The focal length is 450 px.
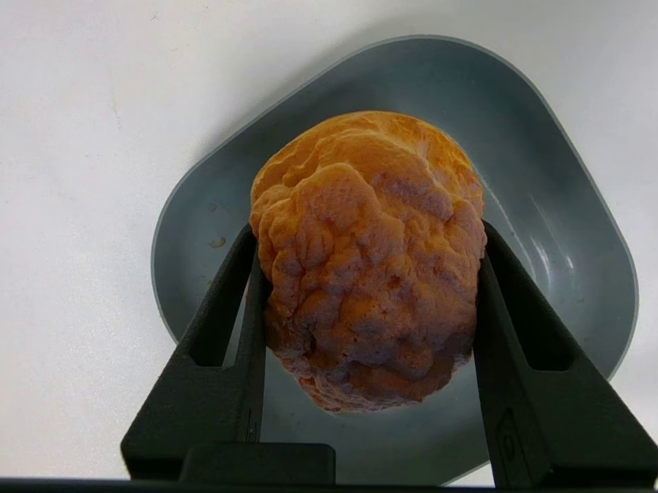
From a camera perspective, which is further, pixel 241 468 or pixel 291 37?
pixel 291 37

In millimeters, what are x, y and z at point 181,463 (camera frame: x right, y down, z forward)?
(-22, 33, 67)

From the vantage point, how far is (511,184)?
0.500 feet

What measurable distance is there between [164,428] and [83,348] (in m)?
0.122

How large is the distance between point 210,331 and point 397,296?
0.041m

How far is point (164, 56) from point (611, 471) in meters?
0.163

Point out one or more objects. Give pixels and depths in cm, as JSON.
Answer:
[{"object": "cream puff", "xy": [369, 259], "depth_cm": 9.4}]

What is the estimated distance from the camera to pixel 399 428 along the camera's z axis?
169 millimetres

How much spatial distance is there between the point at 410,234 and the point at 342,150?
0.025 metres

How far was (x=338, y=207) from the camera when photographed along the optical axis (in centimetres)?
9.5

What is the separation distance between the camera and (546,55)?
14.9cm

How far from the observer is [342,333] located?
0.315 ft

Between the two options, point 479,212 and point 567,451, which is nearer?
point 567,451

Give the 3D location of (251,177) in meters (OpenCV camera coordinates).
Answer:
(-0.026, -0.024, 0.152)

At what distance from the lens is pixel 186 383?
0.079 meters

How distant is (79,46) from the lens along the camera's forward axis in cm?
15.0

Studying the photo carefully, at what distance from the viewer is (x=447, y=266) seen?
0.317ft

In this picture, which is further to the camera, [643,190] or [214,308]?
[643,190]
